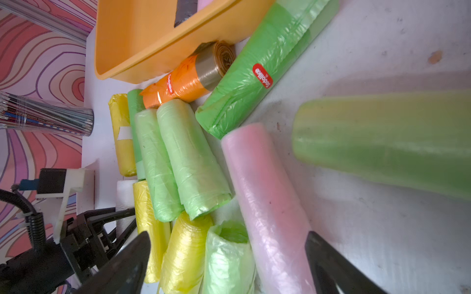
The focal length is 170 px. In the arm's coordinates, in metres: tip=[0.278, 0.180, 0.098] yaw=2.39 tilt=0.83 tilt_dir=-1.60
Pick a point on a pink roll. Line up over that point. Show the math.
Pink roll: pixel (267, 198)
Going straight down, the gripper lands at: (260, 221)
Offset right in the image ≈ 0.006 m
Offset up in the image ≈ 0.017 m
Image right, in the arm's axes = (cos(yaw), sin(yaw)) = (cos(2.39), sin(2.39)) = (-0.731, 0.683)
Image up, in the arm's axes = (-sin(yaw), cos(yaw)) = (-0.683, -0.731)
Move = offset right × image right + offset up × image up = 0.006 × (-0.731, 0.683) + 0.017 × (-0.683, -0.731) = (-0.016, -0.008) m
New position = tip + move = (0.278, 0.180) + (-0.016, -0.008) = (0.262, 0.172) m
Length of the move = √((-0.016)² + (-0.008)²) = 0.018 m
Lined up to begin with (within 0.02 m)? 0.018 < 0.02, so yes
